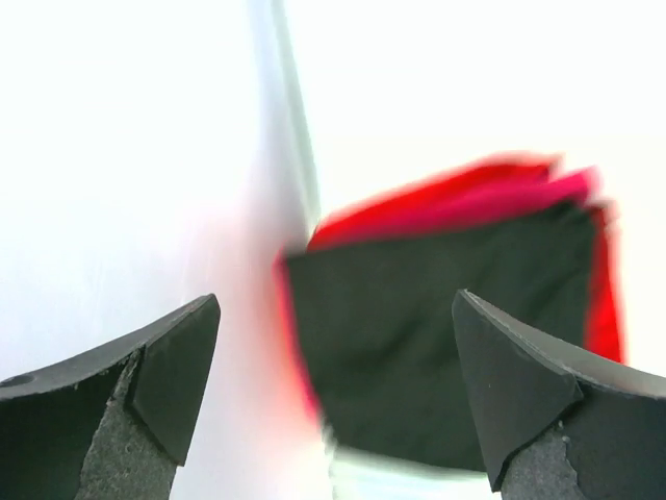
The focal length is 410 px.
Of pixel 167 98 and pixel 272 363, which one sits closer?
pixel 167 98

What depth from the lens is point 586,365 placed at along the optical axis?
84 mm

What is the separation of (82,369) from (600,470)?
9.6 centimetres

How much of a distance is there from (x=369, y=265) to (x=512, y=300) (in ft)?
0.358

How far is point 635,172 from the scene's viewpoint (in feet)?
1.063

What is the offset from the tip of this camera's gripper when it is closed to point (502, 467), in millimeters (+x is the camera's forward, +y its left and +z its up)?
(-43, -45, -38)

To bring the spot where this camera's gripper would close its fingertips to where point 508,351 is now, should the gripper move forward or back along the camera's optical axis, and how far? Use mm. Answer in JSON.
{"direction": "back", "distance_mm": 47}

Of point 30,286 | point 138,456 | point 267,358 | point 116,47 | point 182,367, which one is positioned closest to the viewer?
point 138,456

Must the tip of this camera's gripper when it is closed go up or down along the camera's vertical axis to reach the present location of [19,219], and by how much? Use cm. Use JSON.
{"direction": "up", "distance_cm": 3.6}

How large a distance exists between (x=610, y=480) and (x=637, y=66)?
0.359 meters

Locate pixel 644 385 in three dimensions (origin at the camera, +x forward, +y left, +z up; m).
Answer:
(0.071, -0.054, -0.023)

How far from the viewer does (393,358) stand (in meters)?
0.326

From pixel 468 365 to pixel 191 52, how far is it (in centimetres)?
34.4

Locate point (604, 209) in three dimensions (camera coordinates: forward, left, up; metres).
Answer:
(0.332, -0.218, 0.034)

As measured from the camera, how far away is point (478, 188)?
32.3cm

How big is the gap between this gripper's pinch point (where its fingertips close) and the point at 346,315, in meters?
0.179

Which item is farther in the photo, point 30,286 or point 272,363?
point 272,363

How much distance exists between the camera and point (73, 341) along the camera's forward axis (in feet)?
0.769

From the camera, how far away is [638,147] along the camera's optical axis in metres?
0.320

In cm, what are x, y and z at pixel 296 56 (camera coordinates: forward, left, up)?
(43.7, 4.6, 21.0)

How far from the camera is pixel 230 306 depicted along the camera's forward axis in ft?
1.183

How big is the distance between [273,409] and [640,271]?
1.147ft

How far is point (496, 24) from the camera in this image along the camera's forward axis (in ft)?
1.143

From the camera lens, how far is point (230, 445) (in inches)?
13.42

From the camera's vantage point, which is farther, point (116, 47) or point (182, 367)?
point (116, 47)

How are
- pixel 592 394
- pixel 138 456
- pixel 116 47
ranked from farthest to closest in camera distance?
pixel 116 47 > pixel 138 456 > pixel 592 394

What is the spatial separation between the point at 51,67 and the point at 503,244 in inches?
12.49
